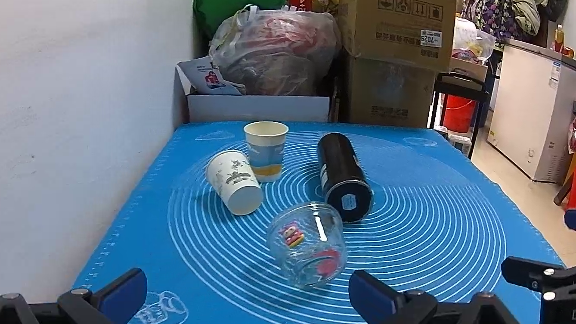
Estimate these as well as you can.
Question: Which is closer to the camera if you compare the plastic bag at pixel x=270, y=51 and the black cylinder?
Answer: the black cylinder

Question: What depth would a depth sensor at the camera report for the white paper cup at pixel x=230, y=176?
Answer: ~0.43 m

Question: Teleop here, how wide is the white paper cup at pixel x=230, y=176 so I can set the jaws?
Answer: ~0.06 m

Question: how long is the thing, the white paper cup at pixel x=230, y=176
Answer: ~0.10 m

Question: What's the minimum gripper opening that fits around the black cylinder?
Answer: ~0.06 m

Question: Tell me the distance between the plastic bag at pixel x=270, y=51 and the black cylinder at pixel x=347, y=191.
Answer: ~0.52 m

